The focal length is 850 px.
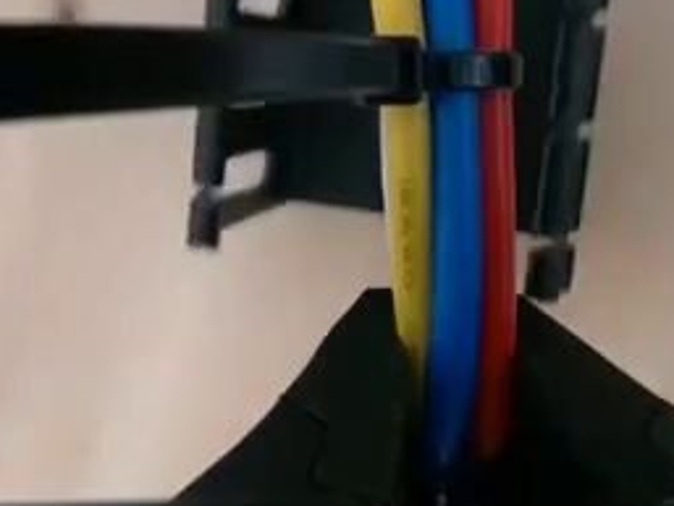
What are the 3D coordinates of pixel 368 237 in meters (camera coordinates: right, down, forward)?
(0.006, -0.003, 0.164)

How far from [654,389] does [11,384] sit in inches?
5.15

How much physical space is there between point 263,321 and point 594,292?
0.06 metres

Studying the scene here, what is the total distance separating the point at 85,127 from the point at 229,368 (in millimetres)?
56

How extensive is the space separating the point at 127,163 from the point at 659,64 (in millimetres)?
103

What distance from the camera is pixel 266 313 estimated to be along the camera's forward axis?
6.73 inches

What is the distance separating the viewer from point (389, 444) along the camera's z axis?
0.07 meters

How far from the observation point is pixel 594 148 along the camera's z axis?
0.15m

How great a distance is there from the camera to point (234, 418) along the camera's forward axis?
0.581 ft

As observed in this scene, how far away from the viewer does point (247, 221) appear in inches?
6.59

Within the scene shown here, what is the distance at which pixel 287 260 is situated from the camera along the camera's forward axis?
16.8 centimetres

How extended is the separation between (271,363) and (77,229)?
4.8cm

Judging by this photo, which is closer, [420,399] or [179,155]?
[420,399]

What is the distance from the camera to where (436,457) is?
0.08 metres

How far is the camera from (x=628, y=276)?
0.16 meters

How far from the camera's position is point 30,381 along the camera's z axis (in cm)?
18.4

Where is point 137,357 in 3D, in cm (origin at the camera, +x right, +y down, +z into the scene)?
(-4.1, 2.1, 17.8)

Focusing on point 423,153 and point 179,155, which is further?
point 179,155

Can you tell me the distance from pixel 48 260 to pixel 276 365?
0.169ft

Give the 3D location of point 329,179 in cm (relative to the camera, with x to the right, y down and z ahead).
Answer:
(-0.1, -1.4, 16.0)
